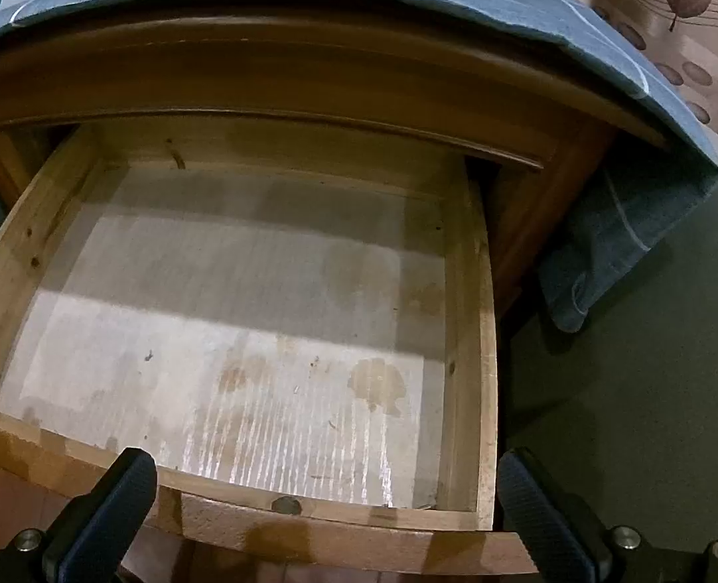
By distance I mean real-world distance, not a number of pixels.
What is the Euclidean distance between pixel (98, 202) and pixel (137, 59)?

21.0 cm

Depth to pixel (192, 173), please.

35.4 cm

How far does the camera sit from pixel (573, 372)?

30.6 cm

